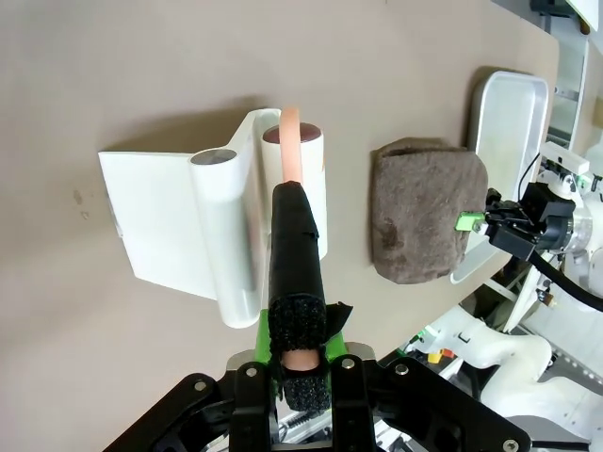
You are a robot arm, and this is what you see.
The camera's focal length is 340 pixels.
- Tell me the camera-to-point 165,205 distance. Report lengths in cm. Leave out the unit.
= 19.2
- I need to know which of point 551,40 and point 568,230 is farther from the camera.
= point 551,40
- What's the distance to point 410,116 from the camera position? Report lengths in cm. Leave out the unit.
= 34.5
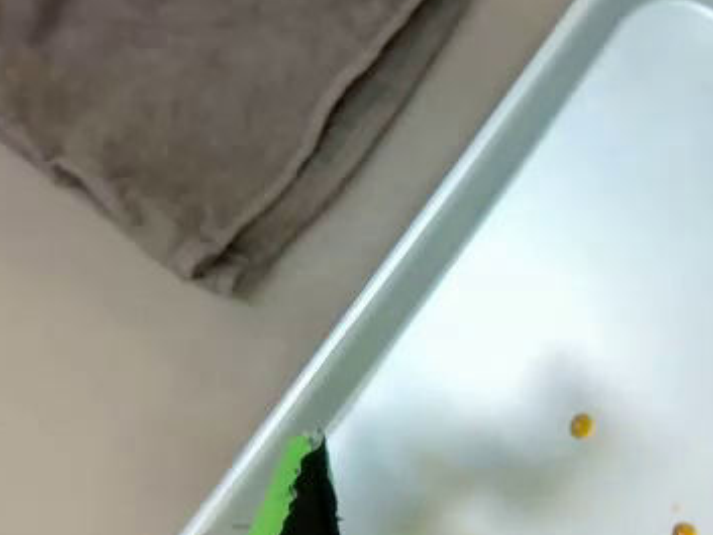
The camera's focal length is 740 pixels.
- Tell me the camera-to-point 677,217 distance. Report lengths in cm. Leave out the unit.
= 24.5
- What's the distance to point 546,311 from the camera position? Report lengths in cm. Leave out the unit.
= 24.4
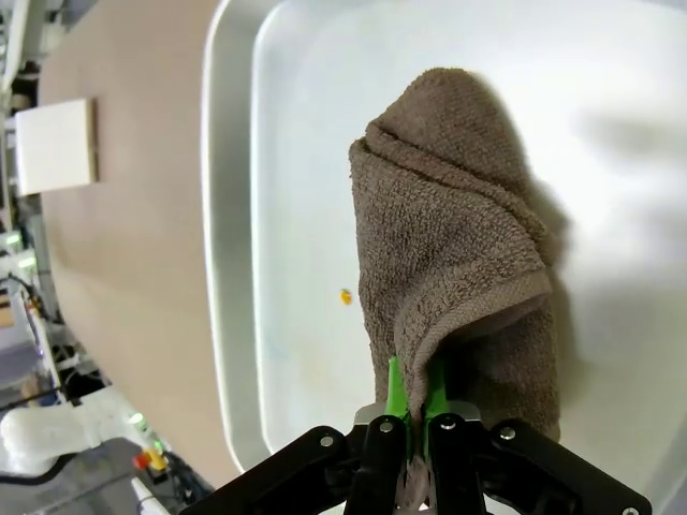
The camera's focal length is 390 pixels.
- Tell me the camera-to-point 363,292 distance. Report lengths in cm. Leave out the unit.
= 15.2
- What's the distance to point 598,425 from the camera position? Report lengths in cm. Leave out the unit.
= 13.2
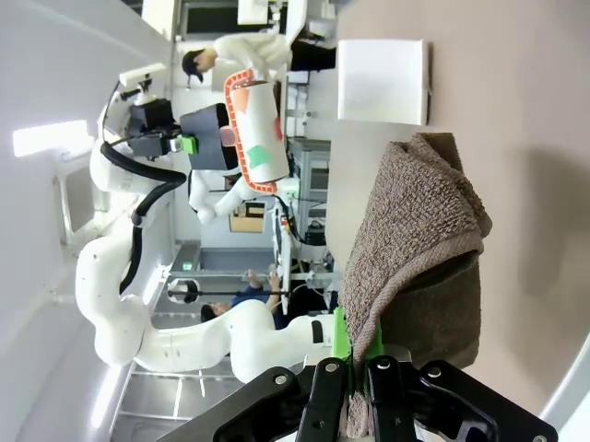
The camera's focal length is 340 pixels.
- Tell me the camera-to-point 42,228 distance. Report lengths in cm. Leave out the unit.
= 204.1
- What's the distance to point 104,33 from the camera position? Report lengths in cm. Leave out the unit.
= 269.9
